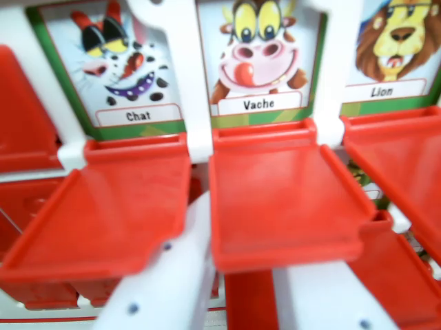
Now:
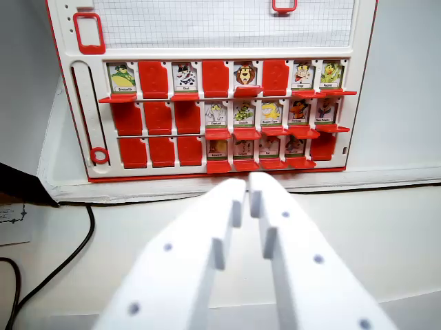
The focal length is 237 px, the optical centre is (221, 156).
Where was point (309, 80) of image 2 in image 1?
out of view
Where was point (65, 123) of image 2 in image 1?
out of view
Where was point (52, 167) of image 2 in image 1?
out of view
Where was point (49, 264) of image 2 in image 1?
out of view
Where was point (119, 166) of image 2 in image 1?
[17, 306]
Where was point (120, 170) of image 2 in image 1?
[25, 311]
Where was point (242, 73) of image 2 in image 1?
[390, 32]
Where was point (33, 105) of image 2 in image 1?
out of view
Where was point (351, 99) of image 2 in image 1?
out of view
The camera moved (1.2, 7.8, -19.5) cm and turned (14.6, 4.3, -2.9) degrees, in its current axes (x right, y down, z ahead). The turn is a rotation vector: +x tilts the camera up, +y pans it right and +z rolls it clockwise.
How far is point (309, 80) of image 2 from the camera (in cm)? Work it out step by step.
In image 1: out of view, so can't triangulate
Estimated depth ~ 26.4 cm
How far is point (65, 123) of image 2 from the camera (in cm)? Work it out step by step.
In image 1: out of view, so can't triangulate
Estimated depth ~ 31.5 cm
